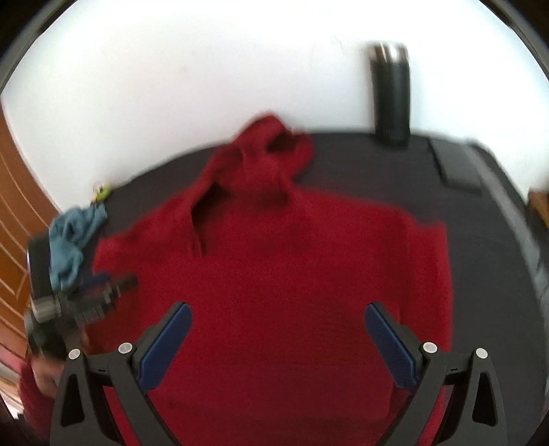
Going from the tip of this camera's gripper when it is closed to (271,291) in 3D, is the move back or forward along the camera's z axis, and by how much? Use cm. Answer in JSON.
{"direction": "forward", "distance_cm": 4.6}

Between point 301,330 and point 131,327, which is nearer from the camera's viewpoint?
point 301,330

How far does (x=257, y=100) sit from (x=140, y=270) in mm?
357

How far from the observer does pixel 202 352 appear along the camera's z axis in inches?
5.98

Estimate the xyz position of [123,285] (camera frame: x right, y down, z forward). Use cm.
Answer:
(-17.8, 5.4, 18.9)

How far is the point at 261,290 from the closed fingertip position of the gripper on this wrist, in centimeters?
5.1

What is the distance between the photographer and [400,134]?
0.929 feet

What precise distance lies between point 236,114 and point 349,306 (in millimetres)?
403

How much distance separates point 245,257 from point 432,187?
262mm

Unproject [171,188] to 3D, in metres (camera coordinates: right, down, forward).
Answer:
(-0.211, -0.101, 0.367)

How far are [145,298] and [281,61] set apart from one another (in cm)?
41.8

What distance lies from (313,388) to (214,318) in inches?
3.99

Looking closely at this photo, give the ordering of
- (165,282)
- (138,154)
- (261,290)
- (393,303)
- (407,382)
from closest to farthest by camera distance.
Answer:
(407,382) → (393,303) → (261,290) → (165,282) → (138,154)

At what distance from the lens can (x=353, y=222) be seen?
188 millimetres

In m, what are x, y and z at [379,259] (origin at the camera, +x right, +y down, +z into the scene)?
(0.085, 0.017, 0.160)

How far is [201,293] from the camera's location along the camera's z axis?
0.187 metres

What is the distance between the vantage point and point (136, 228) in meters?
0.273

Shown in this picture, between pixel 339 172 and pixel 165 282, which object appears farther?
pixel 339 172

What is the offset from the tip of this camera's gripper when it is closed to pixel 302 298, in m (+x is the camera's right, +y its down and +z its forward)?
(0.018, 0.011, 0.033)

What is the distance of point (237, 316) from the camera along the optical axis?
16.6 centimetres

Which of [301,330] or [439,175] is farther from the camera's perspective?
[439,175]

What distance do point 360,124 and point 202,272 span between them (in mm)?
380

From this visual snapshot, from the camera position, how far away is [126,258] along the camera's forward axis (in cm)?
24.0

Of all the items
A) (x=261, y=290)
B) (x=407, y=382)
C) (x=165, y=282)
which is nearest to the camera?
(x=407, y=382)

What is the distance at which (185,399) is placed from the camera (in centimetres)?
12.7

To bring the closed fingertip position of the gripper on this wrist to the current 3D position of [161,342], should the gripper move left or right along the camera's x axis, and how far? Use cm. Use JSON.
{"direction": "left", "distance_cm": 5.0}

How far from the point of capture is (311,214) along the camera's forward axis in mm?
197
